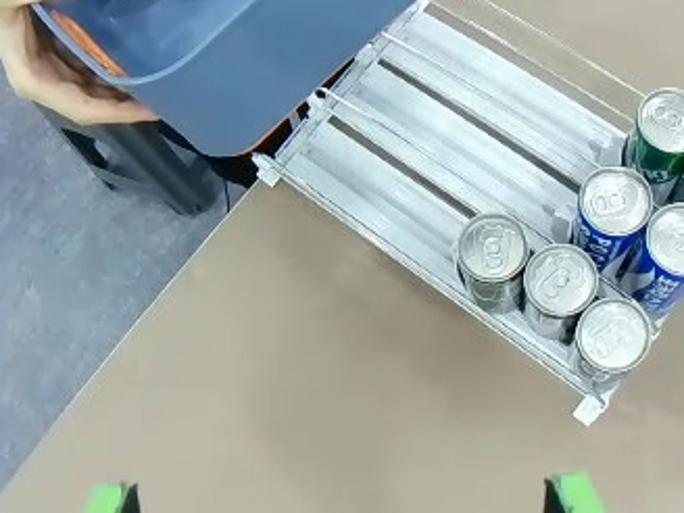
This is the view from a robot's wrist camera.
* **the spot at <153, 182> range from camera (centimetres):** 157.2
* **dispenser position in the image:** <395, 138>
* **point-to-point distance the spot at <374, 113>–the spot at <399, 472> (centimetres):** 32.8
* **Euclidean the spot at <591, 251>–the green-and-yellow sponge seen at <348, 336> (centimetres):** No green-and-yellow sponge visible.
